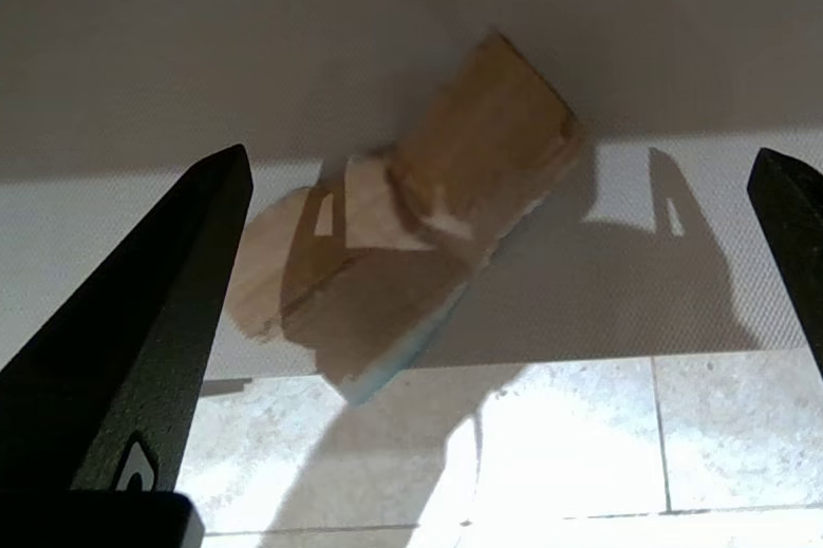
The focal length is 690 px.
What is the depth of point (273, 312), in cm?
19.9
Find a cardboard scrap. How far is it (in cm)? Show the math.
Position in the image: (422, 221)
Endpoints: (349, 158), (466, 284)
Span in the image = sqrt((466 - 349)^2 + (284 - 158)^2) = 172 px
Actual span ≈ 5.2 cm
Depth = focal length * actual span / span in the image = 690 * 5.2 / 172 = 20.9 cm
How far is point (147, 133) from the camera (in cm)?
21.3
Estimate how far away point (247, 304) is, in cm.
19.9
